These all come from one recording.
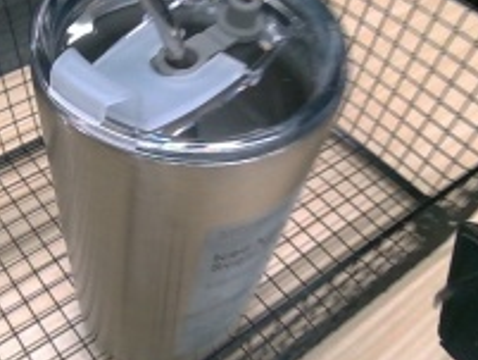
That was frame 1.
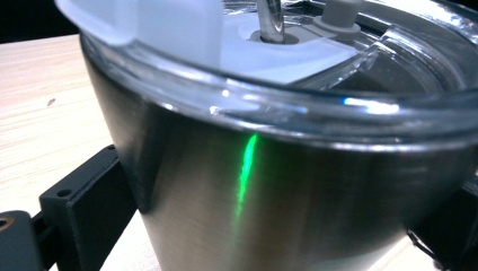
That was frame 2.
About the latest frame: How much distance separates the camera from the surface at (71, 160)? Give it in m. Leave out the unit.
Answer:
0.227
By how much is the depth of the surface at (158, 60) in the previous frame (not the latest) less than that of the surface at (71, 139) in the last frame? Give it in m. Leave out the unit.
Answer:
0.098
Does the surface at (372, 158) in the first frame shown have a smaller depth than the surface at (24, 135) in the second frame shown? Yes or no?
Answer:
no
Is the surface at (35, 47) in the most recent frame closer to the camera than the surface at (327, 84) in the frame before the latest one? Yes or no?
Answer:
no
